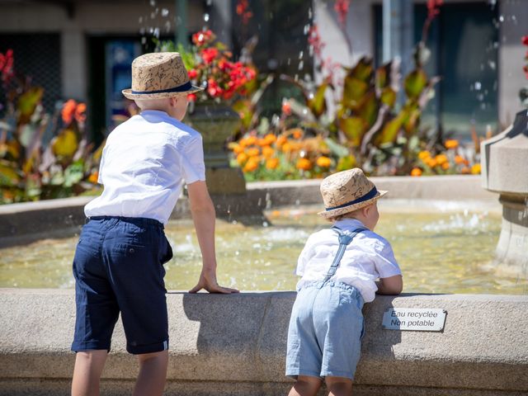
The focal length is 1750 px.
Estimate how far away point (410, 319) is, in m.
5.629
